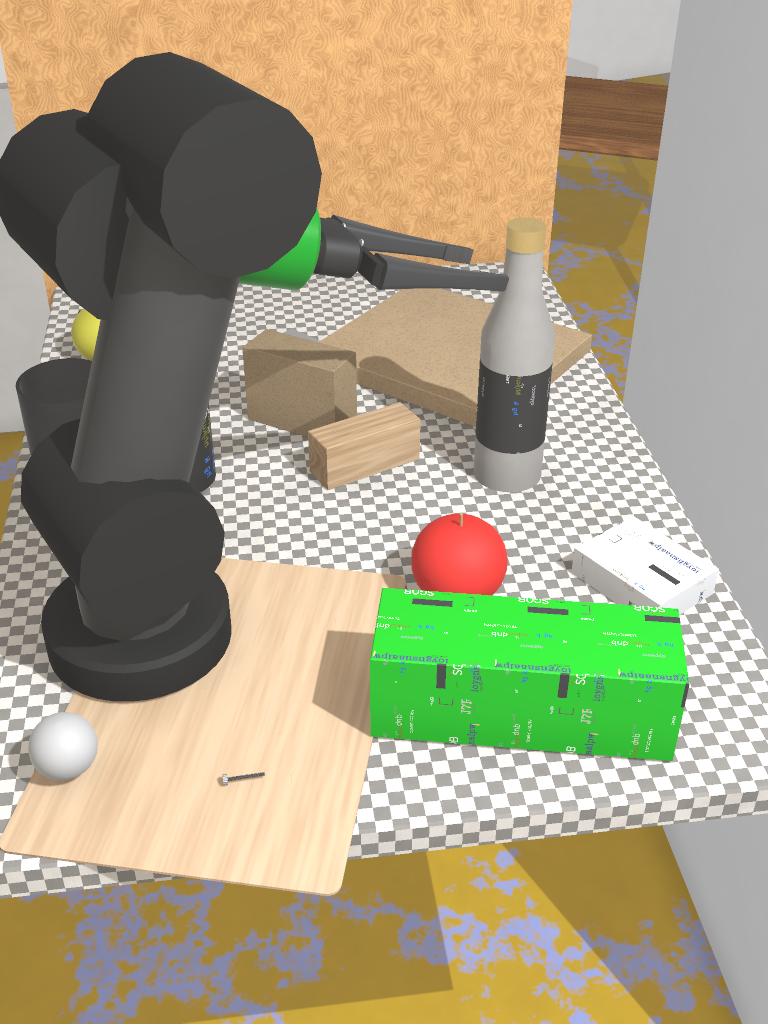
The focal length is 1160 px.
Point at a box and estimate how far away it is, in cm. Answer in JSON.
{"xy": [298, 382], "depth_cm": 104.4}
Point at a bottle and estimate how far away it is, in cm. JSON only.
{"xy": [515, 368], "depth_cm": 93.3}
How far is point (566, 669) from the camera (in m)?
0.72
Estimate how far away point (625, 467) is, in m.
1.04
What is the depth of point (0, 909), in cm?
142.5
